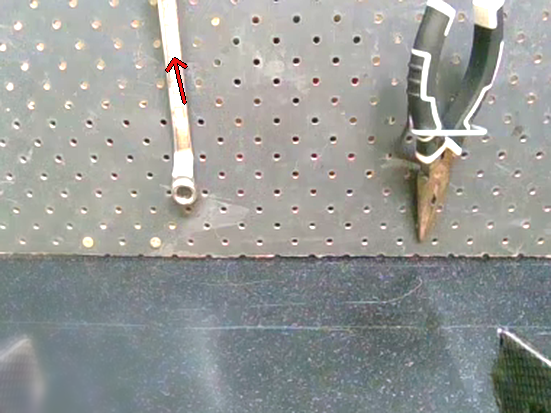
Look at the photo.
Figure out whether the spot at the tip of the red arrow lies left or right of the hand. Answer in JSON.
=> {"value": "left"}
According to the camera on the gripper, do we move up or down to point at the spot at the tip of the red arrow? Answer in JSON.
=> {"value": "up"}
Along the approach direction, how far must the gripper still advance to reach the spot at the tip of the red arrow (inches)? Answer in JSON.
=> {"value_in": 9.3}
